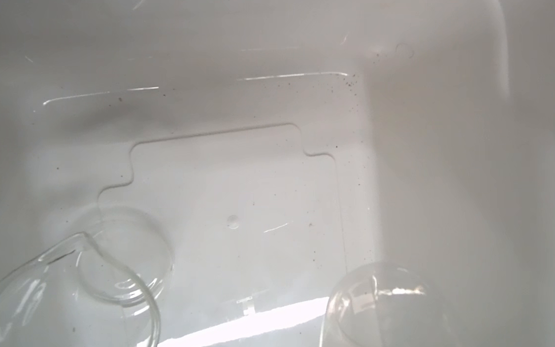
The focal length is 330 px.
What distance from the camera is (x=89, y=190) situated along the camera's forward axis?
0.632 ft

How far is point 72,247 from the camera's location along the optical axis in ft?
0.64

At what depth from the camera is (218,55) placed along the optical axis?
0.642 feet

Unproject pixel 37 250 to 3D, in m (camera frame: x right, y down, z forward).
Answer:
(-0.126, 0.039, 0.192)

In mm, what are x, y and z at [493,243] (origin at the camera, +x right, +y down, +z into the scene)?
(90, 27, 127)

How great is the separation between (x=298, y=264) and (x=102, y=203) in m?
0.12

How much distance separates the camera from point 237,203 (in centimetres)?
20.5

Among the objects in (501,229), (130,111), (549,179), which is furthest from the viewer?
(130,111)

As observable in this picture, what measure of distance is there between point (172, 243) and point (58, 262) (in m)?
0.06

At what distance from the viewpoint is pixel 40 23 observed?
0.18 metres

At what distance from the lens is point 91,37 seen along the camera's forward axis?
0.611 feet

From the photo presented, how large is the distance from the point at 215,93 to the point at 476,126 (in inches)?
5.39

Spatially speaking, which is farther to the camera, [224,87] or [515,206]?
[224,87]

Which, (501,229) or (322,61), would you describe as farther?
(322,61)

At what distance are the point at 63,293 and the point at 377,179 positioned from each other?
192mm

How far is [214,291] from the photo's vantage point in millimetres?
208

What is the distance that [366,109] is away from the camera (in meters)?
0.21

